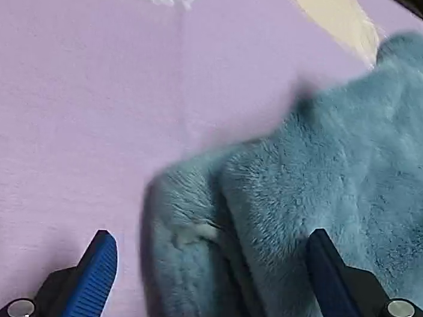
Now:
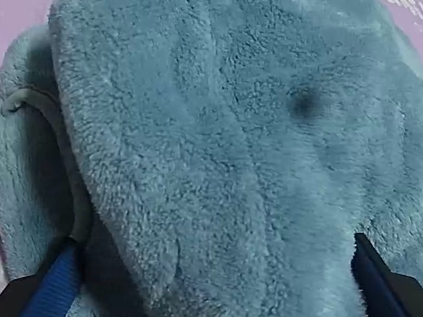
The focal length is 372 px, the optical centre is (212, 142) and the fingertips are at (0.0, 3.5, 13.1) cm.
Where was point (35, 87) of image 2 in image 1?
[212, 223]
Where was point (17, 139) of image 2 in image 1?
[196, 273]
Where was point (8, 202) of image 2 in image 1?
out of view
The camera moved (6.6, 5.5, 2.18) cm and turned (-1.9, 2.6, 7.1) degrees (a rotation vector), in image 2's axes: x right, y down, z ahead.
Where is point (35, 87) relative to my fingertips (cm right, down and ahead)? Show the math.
Same point in image 1: (212, 223)
Lens distortion: too large to triangulate
Depth ≈ 12.6 cm
Right of the camera ≈ -6.6 cm
Down from the camera ≈ -2.0 cm
Offset = (right, down, depth) − fingertips = (-6.6, -2.0, 12.6) − (0.0, 3.5, 13.1) = (-6.6, -5.5, -0.5) cm
If I closed now, would that point be between the fingertips? no
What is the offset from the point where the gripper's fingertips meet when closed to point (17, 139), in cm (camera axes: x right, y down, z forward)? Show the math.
Same point in image 1: (196, 273)
Lens distortion: too large to triangulate
Depth ≈ 12.1 cm
Right of the camera ≈ -7.1 cm
Down from the camera ≈ -0.1 cm
Offset = (right, down, depth) − fingertips = (-7.1, -0.1, 12.1) − (0.0, 3.5, 13.1) = (-7.1, -3.6, -1.0) cm
If I closed now, would that point be between the fingertips? no
